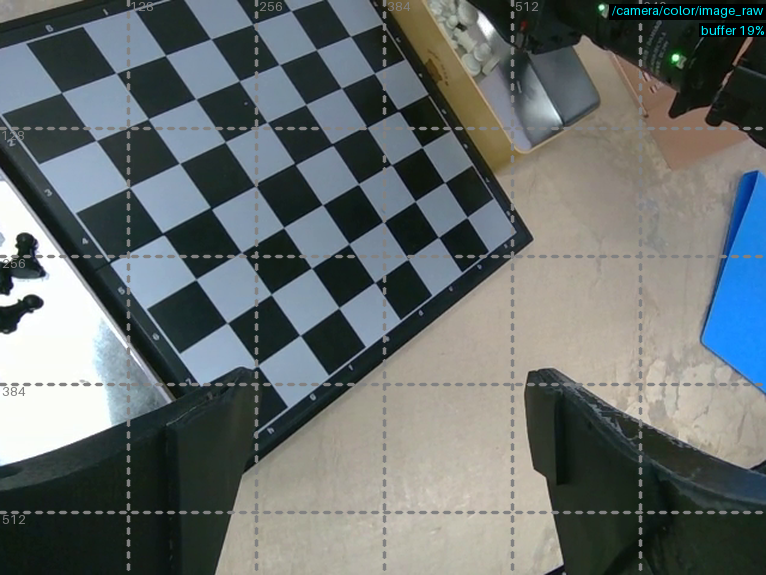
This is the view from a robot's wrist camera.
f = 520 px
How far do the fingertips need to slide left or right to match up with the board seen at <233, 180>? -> Left by 0.113 metres
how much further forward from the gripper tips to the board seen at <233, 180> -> About 0.189 metres
